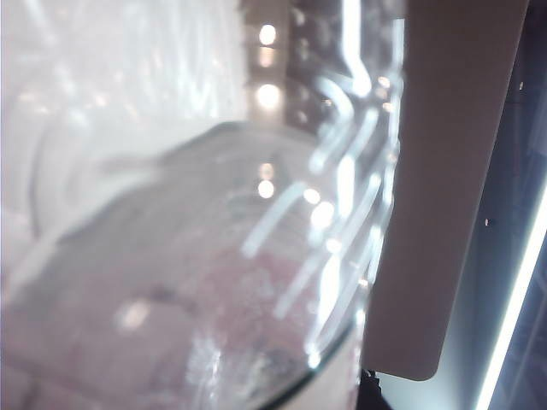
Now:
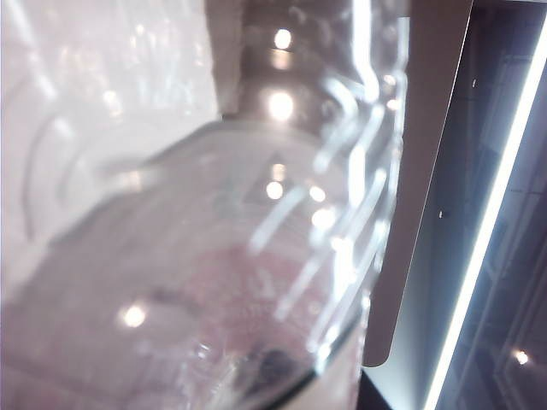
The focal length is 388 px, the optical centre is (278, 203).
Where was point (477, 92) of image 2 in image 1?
[523, 96]
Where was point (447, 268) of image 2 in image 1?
[494, 279]
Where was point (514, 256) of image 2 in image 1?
out of view
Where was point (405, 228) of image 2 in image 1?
[455, 240]
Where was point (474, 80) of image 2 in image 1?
[522, 83]
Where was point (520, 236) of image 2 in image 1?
out of view
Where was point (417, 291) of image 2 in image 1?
[462, 302]
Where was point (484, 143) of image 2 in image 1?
[533, 147]
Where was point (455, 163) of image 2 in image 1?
[501, 169]
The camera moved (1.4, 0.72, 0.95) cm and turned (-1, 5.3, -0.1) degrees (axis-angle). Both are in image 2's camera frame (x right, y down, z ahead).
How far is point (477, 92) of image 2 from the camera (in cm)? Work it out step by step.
In image 1: (523, 96)
Lens distortion: small
Without the rotation = (523, 96) rotated by (1, -5.3, 0.1) degrees = (477, 95)
Shift in y = 95 − 92 = 3 px, too small to triangulate
Estimated depth ≈ 338.0 cm
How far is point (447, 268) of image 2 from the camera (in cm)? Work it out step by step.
In image 1: (494, 279)
Lens distortion: small
Without the rotation = (494, 279) rotated by (1, -5.3, 0.1) degrees = (448, 269)
Shift in x = 448 − 447 = 1 px, too small to triangulate
Estimated depth ≈ 348.0 cm
